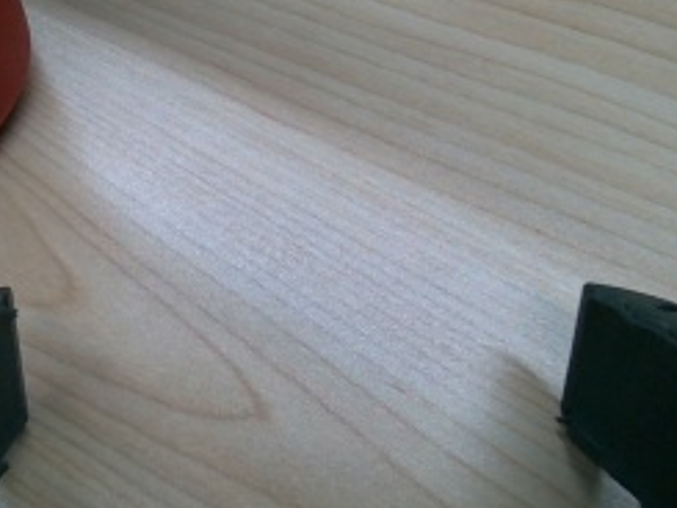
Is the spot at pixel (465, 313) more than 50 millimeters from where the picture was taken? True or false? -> true
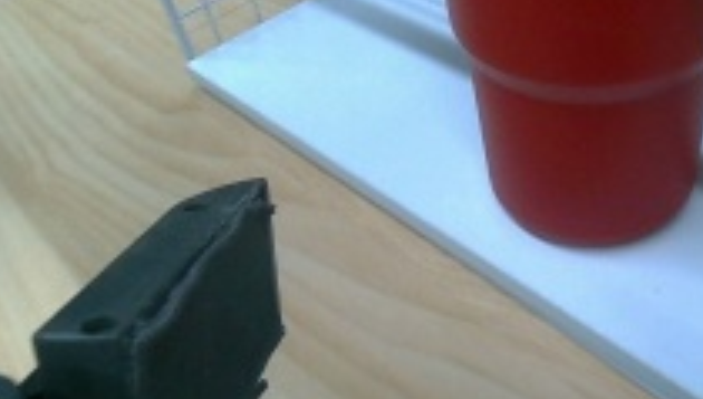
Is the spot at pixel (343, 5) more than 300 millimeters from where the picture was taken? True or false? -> true
